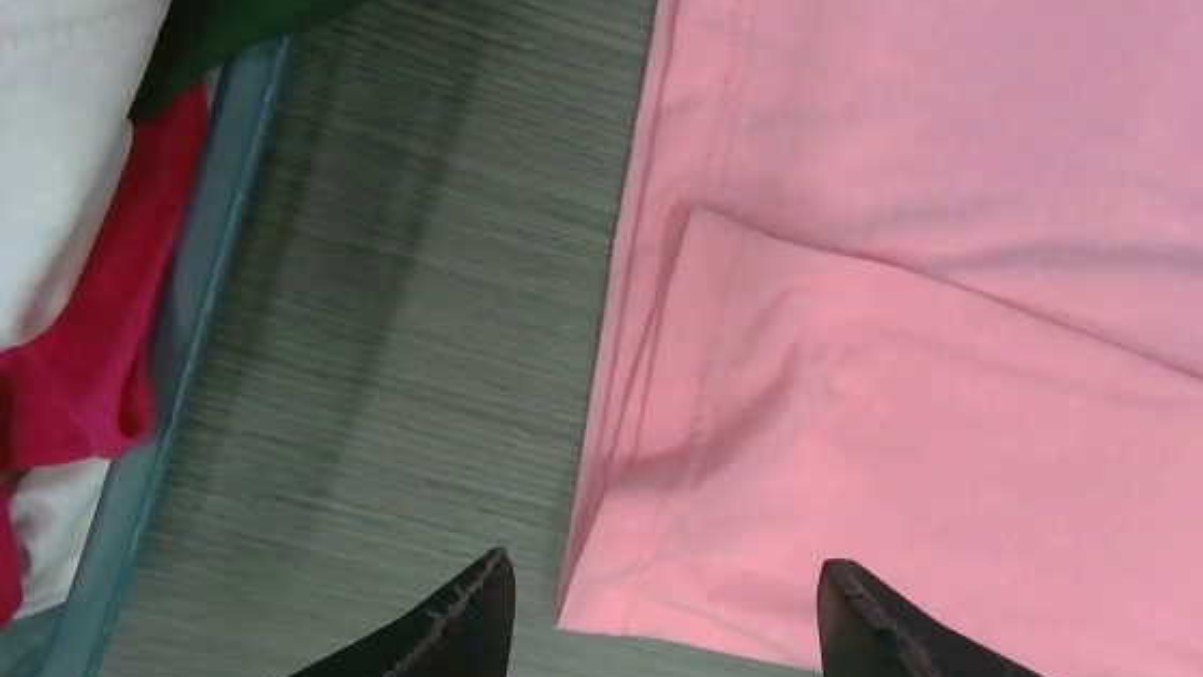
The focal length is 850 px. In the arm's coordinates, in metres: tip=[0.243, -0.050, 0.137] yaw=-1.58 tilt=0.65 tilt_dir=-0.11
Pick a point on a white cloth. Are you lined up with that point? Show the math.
White cloth: at (65, 98)
Going straight down, the gripper lands at: (646, 435)
Offset right in the picture ≈ -0.105 m
Offset up in the picture ≈ 0.081 m
Picture right, in the arm's axes = (cos(yaw), sin(yaw)) = (cos(-1.58), sin(-1.58)) = (-0.009, -1.000)
Picture up, in the arm's axes = (-sin(yaw), cos(yaw)) = (1.000, -0.009)
Move = offset right × picture right + offset up × picture up = -0.105 × (-0.009, -1.000) + 0.081 × (1.000, -0.009) = (0.082, 0.104) m
New position = tip + move = (0.243, -0.050) + (0.082, 0.104) = (0.325, 0.054) m
Distance to move = √(0.082² + 0.104²) = 0.132 m
Lined up (within 0.02 m)? 0.132 ≥ 0.02, so no
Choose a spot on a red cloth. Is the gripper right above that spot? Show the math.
Red cloth: at (87, 335)
Going straight down, the gripper lands at: (646, 435)
Offset right in the picture ≈ -0.128 m
Offset up in the picture ≈ 0.037 m
Picture right, in the arm's axes = (cos(yaw), sin(yaw)) = (cos(-1.58), sin(-1.58)) = (-0.009, -1.000)
Picture up, in the arm's axes = (-sin(yaw), cos(yaw)) = (1.000, -0.009)
Move = offset right × picture right + offset up × picture up = -0.128 × (-0.009, -1.000) + 0.037 × (1.000, -0.009) = (0.038, 0.128) m
New position = tip + move = (0.243, -0.050) + (0.038, 0.128) = (0.281, 0.078) m
Distance to move = √(0.038² + 0.128²) = 0.134 m
Lined up (within 0.02 m)? 0.134 ≥ 0.02, so no
